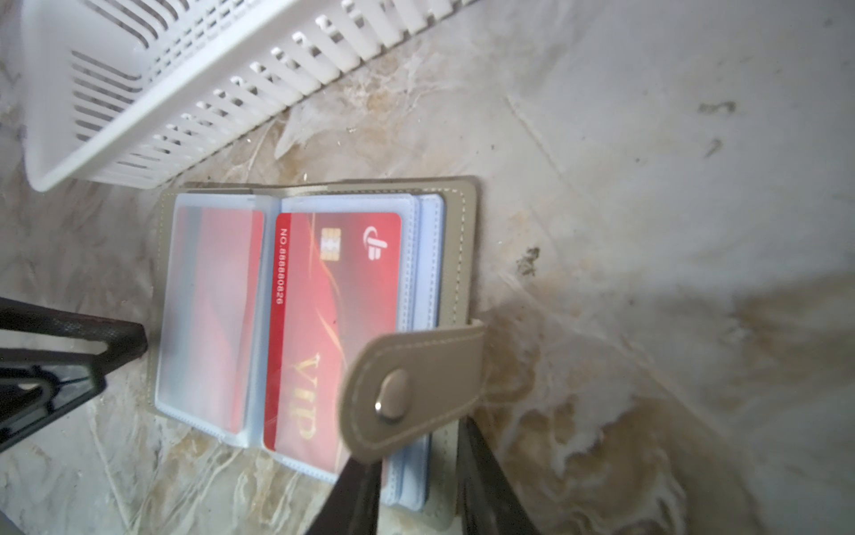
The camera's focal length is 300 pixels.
The straight-line distance between the gripper tips and the white perforated basket @ (147,47) is 0.246 metres.
The straight-line distance between the gripper tips and the red credit card @ (336,255) is 0.064 metres.
